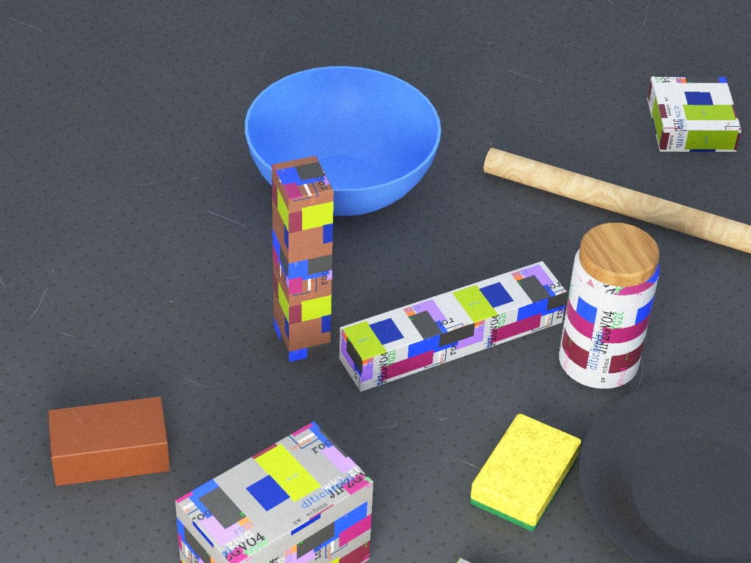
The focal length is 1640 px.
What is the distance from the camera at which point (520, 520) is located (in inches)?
51.26

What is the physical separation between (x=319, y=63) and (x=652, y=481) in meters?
0.622

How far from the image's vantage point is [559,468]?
1.319 meters

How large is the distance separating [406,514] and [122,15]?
0.729m

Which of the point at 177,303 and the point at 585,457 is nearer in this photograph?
the point at 585,457

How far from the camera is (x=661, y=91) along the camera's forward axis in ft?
5.469

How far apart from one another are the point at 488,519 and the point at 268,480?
203mm

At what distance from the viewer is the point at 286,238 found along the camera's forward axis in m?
1.329

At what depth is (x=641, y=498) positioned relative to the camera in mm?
1327

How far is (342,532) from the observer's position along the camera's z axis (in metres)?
1.226

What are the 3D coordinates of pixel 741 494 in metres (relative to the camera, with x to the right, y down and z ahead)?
(0.297, 0.173, 1.334)

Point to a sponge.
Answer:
(525, 472)

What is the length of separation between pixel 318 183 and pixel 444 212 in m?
0.286

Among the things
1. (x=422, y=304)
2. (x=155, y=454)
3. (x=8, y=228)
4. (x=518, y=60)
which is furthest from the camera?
(x=518, y=60)

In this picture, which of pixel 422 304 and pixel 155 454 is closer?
pixel 155 454

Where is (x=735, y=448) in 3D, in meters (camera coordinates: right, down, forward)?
(0.300, 0.139, 1.368)

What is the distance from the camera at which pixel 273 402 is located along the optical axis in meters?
1.392

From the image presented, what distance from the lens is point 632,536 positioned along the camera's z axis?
1.288 metres
